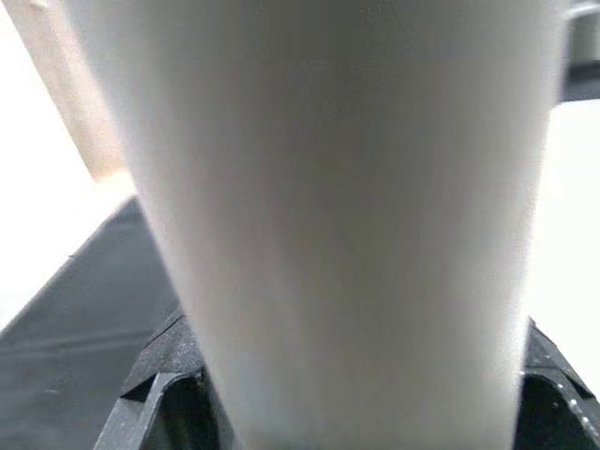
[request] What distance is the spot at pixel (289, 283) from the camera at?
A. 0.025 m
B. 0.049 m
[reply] B.
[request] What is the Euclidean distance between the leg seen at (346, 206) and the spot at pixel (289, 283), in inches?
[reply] 0.5 in.
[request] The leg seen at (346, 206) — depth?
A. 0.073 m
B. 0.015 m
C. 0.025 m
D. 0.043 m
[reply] D.
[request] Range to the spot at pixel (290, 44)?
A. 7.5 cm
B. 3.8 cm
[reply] B.
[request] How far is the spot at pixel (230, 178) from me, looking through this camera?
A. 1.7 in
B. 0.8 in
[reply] A.
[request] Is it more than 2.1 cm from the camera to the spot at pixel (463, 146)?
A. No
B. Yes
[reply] B.
